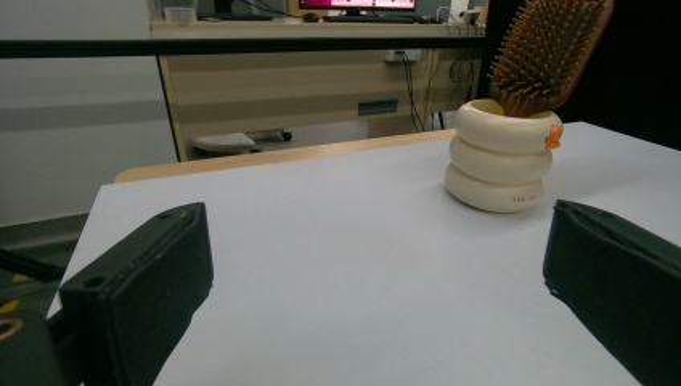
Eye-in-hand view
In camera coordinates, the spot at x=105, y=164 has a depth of 127 centimetres.
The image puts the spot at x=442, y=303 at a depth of 25 centimetres.
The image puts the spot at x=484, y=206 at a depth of 36 centimetres.
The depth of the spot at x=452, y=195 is 40 centimetres.
